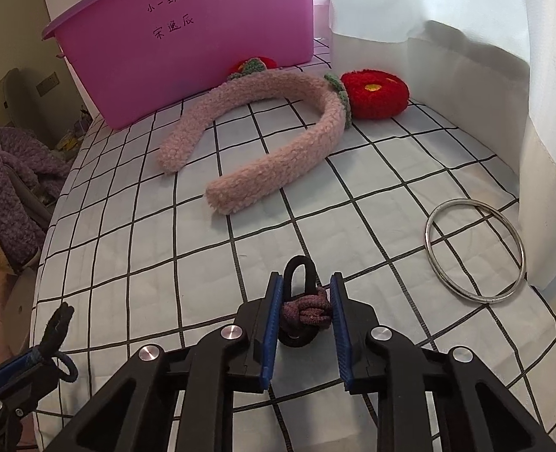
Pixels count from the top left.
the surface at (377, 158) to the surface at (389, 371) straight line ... 15.6cm
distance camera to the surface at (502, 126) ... 14.9cm
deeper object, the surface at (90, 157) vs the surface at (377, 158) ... the surface at (90, 157)
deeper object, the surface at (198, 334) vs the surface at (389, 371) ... the surface at (198, 334)
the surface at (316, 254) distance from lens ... 14.6cm
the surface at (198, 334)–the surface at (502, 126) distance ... 26.2cm
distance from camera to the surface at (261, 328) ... 8.5cm
